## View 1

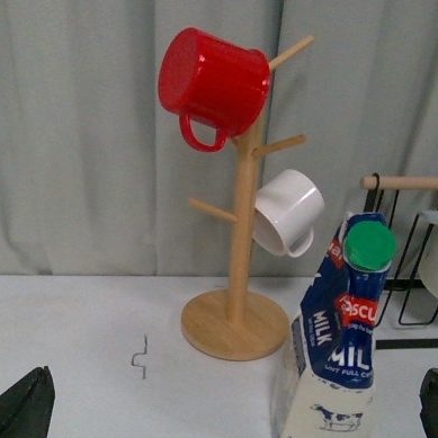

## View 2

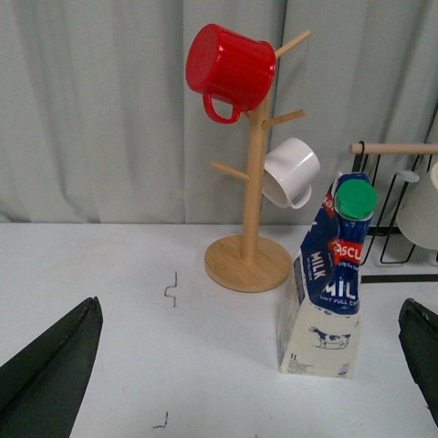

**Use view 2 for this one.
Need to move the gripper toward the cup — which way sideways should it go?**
right

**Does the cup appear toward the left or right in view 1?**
right

